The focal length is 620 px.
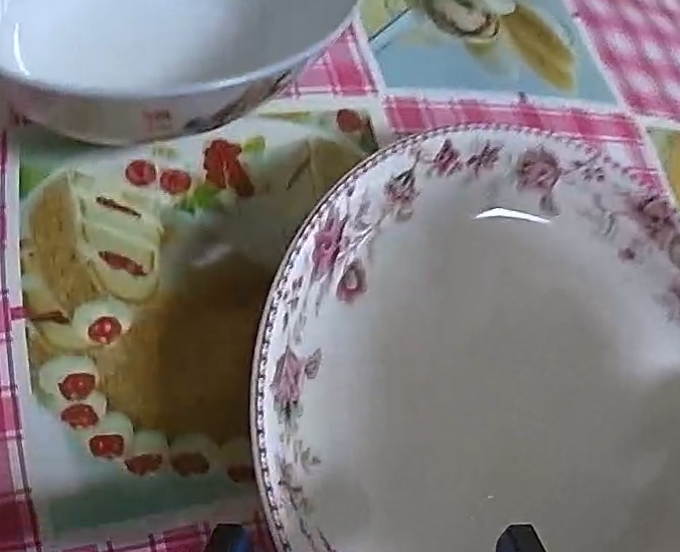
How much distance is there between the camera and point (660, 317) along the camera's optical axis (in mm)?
193

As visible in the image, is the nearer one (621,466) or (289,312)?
(289,312)

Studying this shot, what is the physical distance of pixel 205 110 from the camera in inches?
5.26

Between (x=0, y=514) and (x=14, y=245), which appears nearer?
(x=0, y=514)

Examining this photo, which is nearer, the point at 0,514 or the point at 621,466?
the point at 0,514

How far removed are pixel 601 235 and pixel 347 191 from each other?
0.313 ft

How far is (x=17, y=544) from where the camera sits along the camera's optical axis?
0.12 meters

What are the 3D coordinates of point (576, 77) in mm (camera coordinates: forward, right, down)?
(249, 102, -91)

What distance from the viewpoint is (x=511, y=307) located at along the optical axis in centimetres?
18.5

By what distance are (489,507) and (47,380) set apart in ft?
0.41

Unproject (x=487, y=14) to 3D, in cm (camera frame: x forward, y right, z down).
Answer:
(24.9, 6.2, -11.7)

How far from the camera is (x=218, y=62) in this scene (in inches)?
7.11

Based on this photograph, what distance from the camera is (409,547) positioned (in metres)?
0.15

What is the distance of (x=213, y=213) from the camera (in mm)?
175

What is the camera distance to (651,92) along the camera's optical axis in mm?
267

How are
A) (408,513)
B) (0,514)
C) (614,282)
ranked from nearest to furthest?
(0,514) < (408,513) < (614,282)

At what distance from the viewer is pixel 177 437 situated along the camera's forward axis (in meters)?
0.15

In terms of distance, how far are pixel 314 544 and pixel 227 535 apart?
4.5cm

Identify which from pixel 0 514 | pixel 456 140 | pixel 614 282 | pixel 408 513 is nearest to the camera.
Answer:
pixel 0 514

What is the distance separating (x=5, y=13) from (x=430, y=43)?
0.15 metres

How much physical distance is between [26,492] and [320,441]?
0.249 feet

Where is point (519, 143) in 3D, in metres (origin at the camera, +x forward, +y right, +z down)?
(0.183, 0.055, -0.042)

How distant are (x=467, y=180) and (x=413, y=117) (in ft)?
0.14
